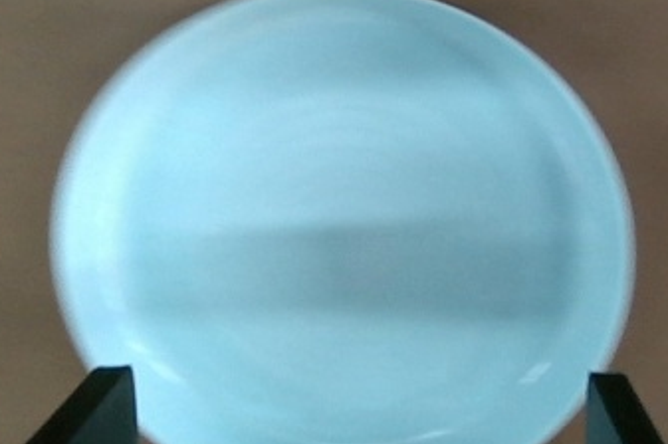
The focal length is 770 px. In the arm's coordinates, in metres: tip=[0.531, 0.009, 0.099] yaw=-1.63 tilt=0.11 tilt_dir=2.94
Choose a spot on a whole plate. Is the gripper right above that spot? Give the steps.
Whole plate: pixel (345, 248)
Where the gripper would land: (388, 222)
Gap right in the image ≈ -0.015 m
Gap up in the image ≈ -0.009 m
Image right, in the arm's axes = (cos(yaw), sin(yaw)) = (cos(-1.63), sin(-1.63)) = (-0.059, -0.998)
Image up, in the arm's axes = (-sin(yaw), cos(yaw)) = (0.998, -0.059)
Move = gap right × image right + gap up × image up = -0.015 × (-0.059, -0.998) + (-0.009) × (0.998, -0.059) = (-0.008, 0.016) m
Target = tip + move = (0.531, 0.009) + (-0.008, 0.016) = (0.523, 0.025) m
Distance to move = √((-0.008)² + 0.016²) = 0.018 m
Lined up (within 0.02 m)? 0.018 < 0.02, so yes
